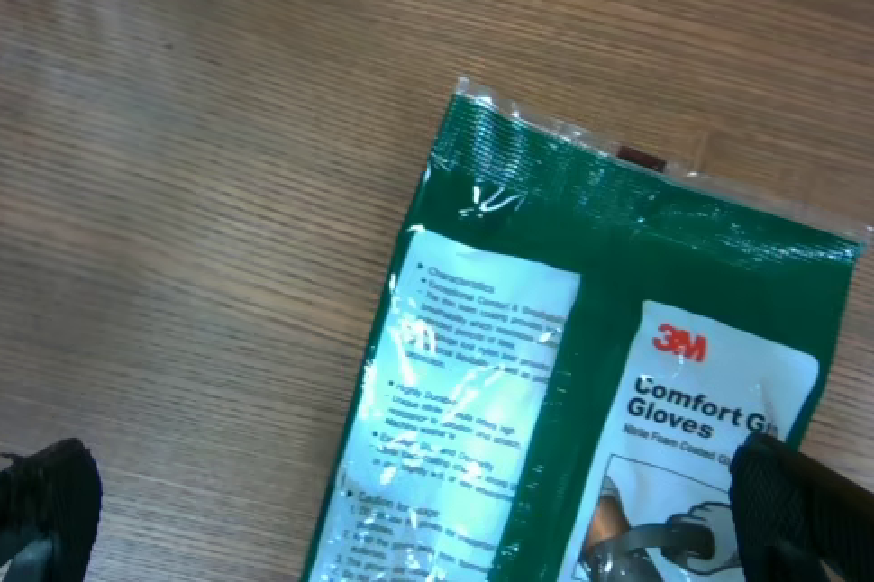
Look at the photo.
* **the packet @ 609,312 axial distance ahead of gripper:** 7.8 centimetres
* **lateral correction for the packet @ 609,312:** right
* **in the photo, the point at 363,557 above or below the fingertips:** below
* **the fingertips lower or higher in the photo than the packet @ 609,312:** lower
